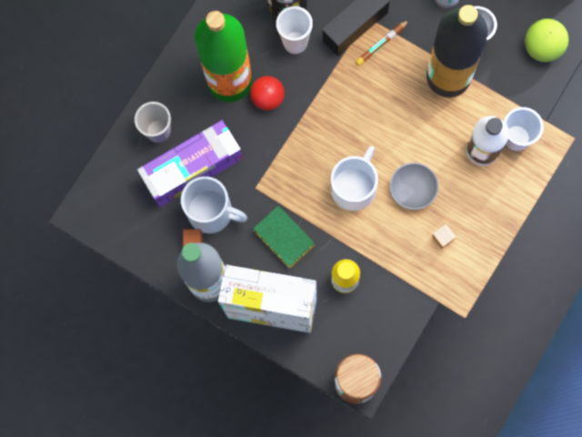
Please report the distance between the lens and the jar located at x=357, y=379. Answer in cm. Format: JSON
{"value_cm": 198}
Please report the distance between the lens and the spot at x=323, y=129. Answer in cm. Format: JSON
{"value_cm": 220}
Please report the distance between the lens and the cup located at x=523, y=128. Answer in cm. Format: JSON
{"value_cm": 219}
